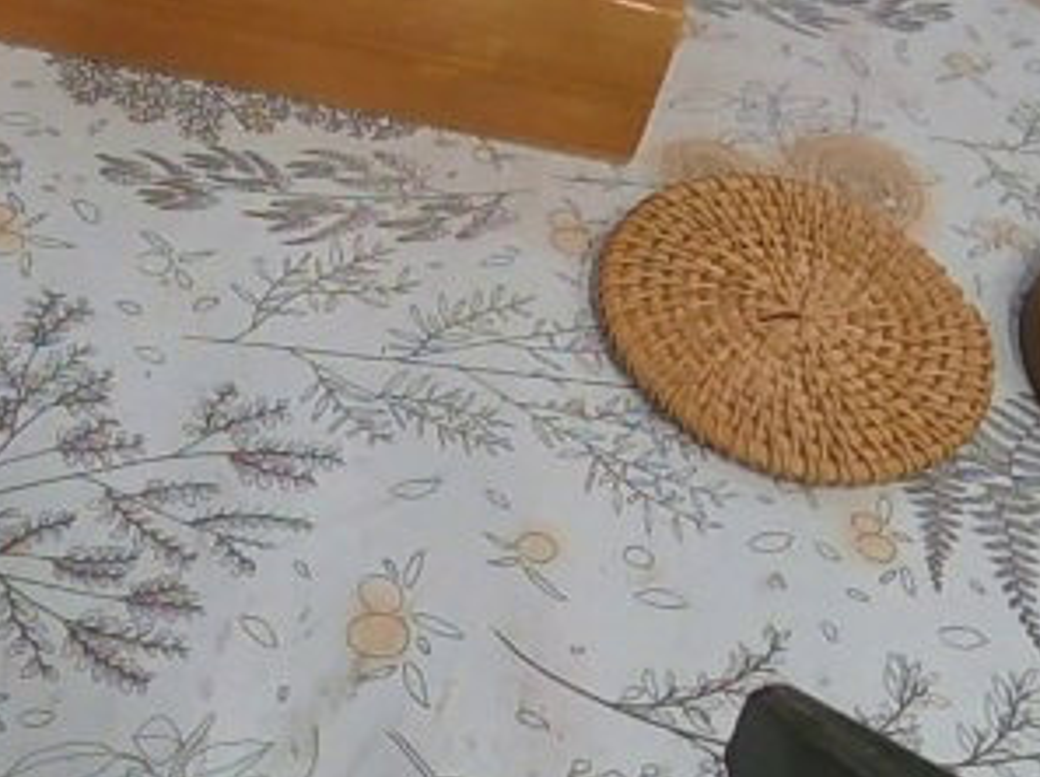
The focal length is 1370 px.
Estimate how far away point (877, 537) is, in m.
0.306
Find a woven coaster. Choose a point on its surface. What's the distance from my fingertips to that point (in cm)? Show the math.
Where the fingertips would meet: at (320, 718), depth ≈ 14.9 cm
Woven coaster: at (779, 316), depth ≈ 33.3 cm
Forward = object depth - fingertip depth = 33.3 - 14.9 = 18.4 cm
Right of the fingertips ≈ 10.8 cm
Down from the fingertips ≈ -7.5 cm
Total distance = √(forward² + right² + down²) = √(18.4² + 10.8² + (-7.5)²) = 22.6 cm
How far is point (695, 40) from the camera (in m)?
0.404
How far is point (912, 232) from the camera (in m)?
0.366
